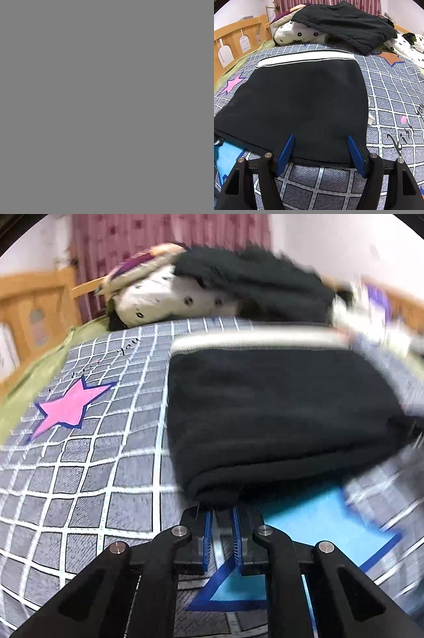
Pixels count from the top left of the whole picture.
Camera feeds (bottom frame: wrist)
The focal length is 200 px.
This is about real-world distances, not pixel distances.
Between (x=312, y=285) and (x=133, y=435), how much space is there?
0.640 m

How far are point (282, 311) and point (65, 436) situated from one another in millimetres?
548

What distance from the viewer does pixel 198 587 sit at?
0.090m

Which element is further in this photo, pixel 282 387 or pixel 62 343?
pixel 62 343

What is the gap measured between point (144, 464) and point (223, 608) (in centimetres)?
13.1

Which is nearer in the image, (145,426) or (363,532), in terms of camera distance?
(363,532)

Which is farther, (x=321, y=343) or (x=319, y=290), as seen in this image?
(x=319, y=290)

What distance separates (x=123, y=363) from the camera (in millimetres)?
358

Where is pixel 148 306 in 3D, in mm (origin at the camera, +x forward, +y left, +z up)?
(518, 194, 370)

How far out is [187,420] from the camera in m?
0.166

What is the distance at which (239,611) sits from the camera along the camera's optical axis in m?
0.077

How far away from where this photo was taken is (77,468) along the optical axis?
0.557 feet

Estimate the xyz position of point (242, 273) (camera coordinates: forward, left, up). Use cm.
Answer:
(43.2, -7.7, 42.4)

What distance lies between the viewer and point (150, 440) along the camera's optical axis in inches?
7.60

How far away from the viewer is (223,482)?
0.349 ft

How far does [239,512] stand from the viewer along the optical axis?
9.5cm

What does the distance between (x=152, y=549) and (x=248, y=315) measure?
0.639 metres
